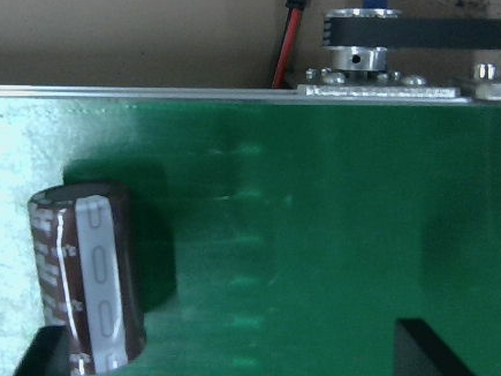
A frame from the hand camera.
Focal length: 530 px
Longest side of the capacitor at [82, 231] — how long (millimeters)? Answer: About 58 mm.
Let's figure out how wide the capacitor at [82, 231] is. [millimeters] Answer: I'd say 29 mm.
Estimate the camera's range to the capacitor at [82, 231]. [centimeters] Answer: Roughly 15.8 cm.
